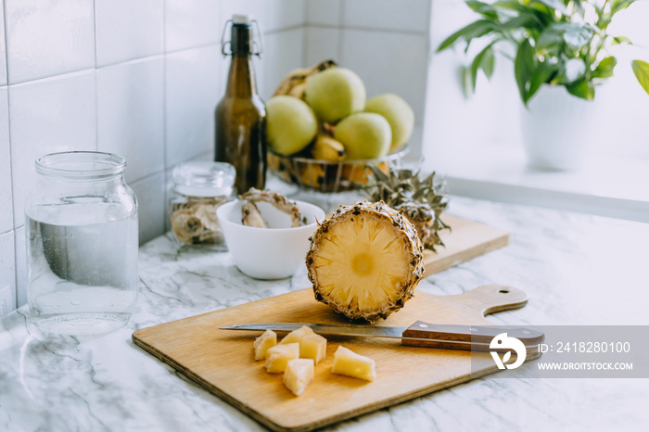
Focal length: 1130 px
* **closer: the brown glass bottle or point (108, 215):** point (108, 215)
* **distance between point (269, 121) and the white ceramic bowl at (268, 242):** 0.3 m
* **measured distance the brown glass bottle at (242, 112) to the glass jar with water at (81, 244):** 0.4 m
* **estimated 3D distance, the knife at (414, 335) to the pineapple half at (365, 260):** 0.1 m
